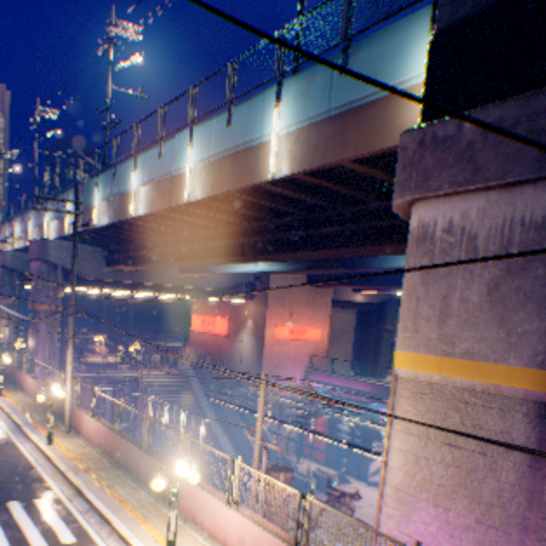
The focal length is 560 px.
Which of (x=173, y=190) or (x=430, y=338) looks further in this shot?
(x=173, y=190)

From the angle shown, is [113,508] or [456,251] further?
[113,508]

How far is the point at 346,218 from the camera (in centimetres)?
1882

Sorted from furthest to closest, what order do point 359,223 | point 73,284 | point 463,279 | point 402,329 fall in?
point 73,284, point 359,223, point 402,329, point 463,279

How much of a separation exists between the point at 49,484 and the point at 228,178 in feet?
36.7

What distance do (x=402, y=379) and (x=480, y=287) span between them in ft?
7.43

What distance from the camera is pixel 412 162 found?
37.5 ft

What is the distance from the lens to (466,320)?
10110mm

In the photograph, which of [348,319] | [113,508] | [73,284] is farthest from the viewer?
[348,319]

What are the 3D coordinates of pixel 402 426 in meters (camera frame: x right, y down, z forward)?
(2.46, 3.02, 10.87)

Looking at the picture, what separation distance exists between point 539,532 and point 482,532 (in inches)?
33.3

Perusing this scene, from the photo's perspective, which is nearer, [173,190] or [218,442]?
[173,190]

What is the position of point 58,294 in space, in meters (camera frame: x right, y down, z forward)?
(-13.97, 1.41, 34.85)

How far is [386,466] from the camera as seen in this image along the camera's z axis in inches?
437

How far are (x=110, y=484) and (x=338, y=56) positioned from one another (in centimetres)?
1315

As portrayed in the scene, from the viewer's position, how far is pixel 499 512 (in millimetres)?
9114

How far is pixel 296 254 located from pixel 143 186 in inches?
287

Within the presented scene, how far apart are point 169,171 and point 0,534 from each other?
1435 cm

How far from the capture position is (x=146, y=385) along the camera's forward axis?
41259 mm

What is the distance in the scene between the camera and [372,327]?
5332 cm

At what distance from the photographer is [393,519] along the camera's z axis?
1068 cm

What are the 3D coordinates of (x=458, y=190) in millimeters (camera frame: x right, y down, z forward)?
(3059, -1276, 10571)

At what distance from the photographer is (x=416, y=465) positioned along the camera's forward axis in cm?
1048
